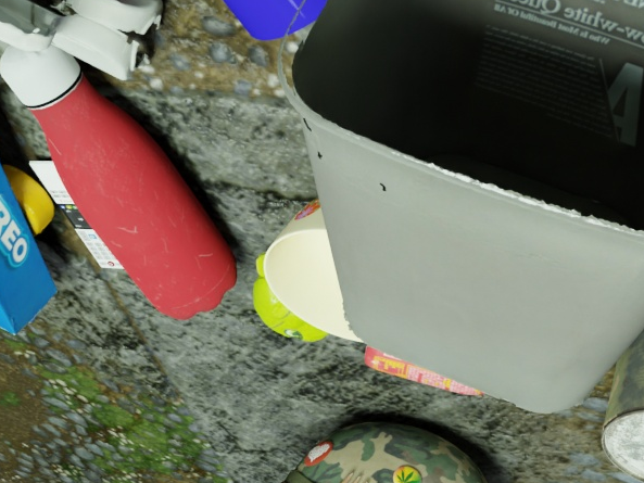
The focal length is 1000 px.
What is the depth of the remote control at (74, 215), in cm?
79.9
